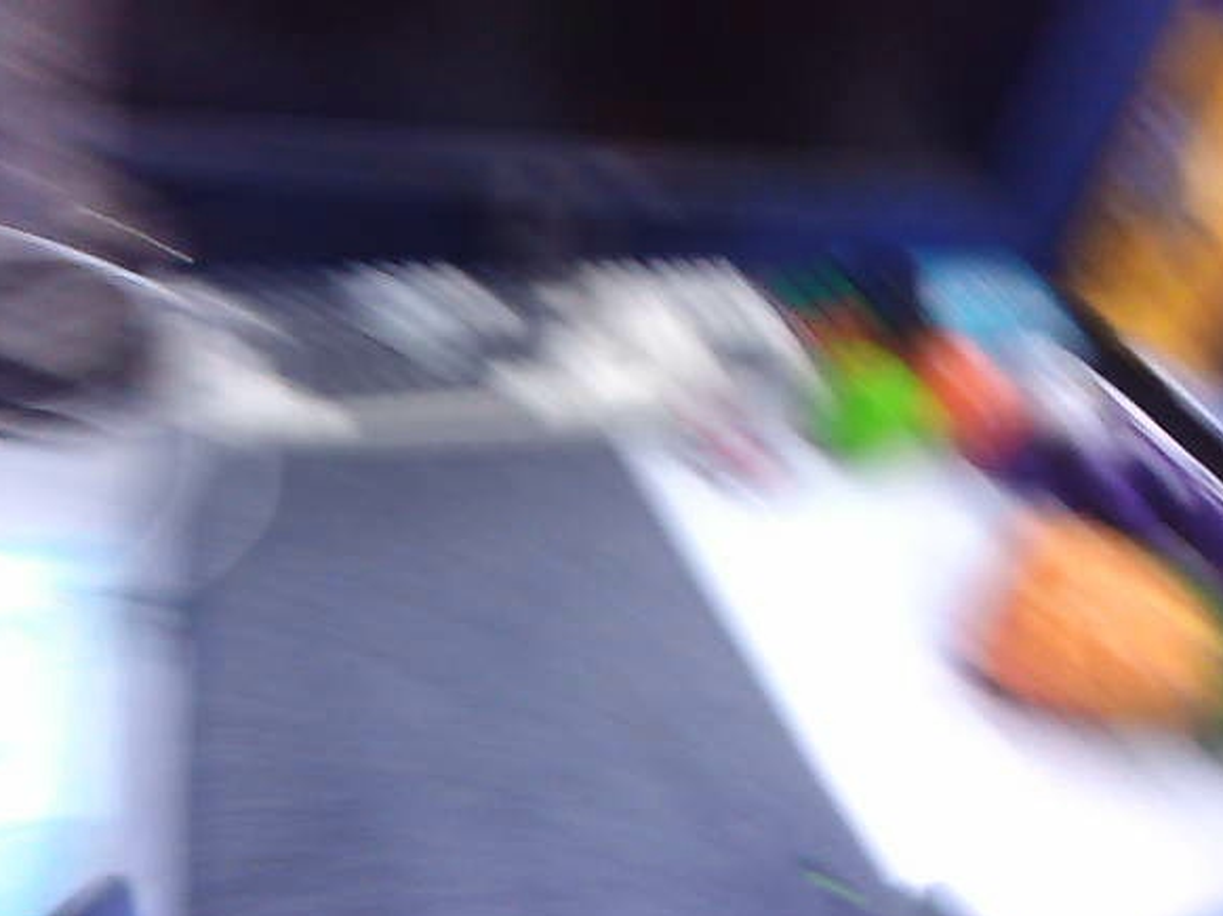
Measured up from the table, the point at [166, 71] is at 17.7 centimeters.
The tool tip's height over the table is 24.7 centimeters.
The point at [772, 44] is 22.2 centimeters above the table.
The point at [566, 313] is 2.7 centimeters above the table.
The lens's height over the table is 33.6 centimeters.
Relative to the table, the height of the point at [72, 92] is 16.4 centimeters.
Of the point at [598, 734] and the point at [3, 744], the point at [3, 744] is higher.
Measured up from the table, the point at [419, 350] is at 2.0 centimeters.
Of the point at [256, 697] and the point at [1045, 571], the point at [1045, 571] is higher.
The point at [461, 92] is 17.9 centimeters above the table.
